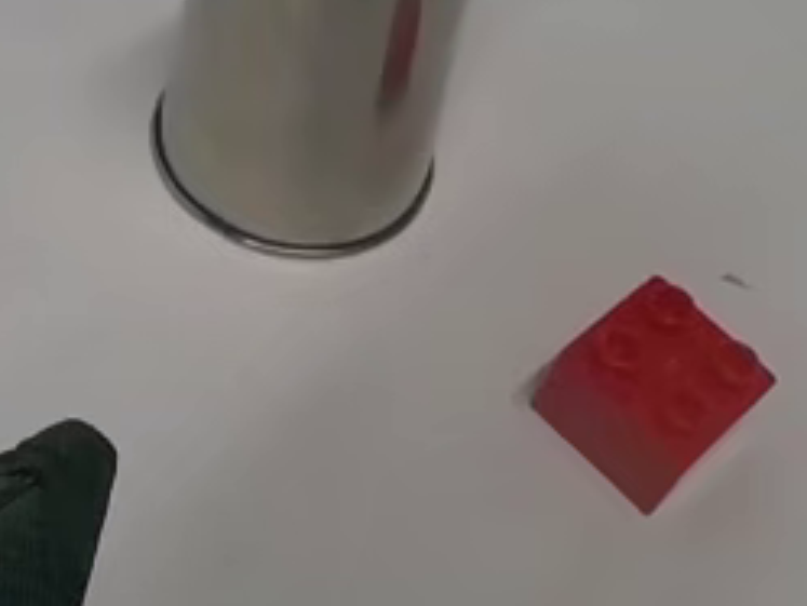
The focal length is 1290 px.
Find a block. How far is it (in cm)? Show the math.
Position in the image: (656, 390)
Edges: (583, 455), (713, 319)
Apparent size = √((713 - 583)² + (455 - 319)²) = 188 px
Actual size ≈ 3.6 cm
Depth = focal length × actual size / apparent size = 1290 × 3.6 / 188 = 24.7 cm
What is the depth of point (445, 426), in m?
0.23
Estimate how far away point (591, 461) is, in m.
0.24
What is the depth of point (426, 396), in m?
0.24
